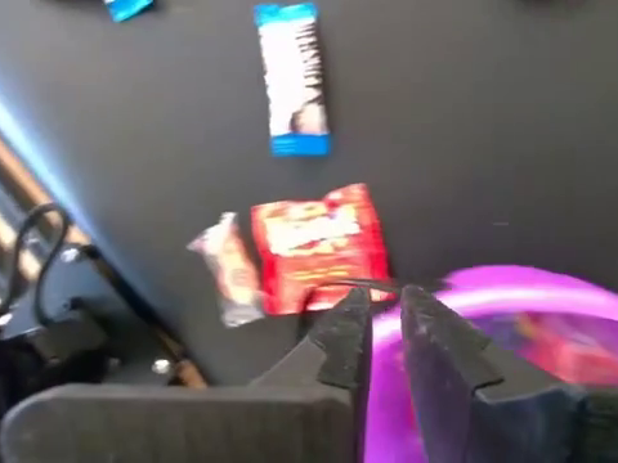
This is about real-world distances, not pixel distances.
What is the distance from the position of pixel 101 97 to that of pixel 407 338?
31.1cm

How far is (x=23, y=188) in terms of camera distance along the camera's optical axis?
349mm

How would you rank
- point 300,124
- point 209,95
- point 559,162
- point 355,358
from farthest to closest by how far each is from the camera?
point 209,95, point 300,124, point 559,162, point 355,358

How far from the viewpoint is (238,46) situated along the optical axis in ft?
0.920

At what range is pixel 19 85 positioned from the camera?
34.6cm

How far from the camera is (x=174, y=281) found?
31.3 centimetres

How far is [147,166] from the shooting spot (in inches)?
12.31

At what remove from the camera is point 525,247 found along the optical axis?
230mm

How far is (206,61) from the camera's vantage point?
289 mm

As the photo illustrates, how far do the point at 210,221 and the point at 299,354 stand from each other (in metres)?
0.241

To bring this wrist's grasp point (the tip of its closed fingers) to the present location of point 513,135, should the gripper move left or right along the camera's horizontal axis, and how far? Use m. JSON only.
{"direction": "right", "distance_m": 0.095}

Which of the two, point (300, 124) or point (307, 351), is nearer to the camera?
point (307, 351)

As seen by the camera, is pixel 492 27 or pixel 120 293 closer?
pixel 492 27

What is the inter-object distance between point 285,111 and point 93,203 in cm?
17.1

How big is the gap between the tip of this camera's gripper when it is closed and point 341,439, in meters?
0.072

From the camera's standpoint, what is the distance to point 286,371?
6.3 cm

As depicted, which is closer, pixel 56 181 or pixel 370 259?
pixel 370 259

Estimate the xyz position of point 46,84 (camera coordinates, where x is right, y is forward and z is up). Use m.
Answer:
(-0.197, 0.337, 0.112)

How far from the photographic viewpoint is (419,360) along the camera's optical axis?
87 millimetres

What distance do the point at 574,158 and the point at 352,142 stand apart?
0.129 meters

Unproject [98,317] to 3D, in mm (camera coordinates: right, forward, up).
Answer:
(-151, 316, -62)

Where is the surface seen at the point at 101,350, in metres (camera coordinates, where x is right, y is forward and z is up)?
(-0.140, 0.296, -0.081)

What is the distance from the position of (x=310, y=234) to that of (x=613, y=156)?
0.179 m

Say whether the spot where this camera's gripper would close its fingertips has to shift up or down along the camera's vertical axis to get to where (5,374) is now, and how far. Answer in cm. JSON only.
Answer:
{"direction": "down", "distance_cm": 5.7}

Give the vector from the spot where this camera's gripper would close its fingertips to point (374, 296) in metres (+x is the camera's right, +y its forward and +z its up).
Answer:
(0.020, 0.150, -0.021)

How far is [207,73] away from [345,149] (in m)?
0.110

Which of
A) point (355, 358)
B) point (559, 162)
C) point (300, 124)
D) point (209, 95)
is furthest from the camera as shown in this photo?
point (209, 95)
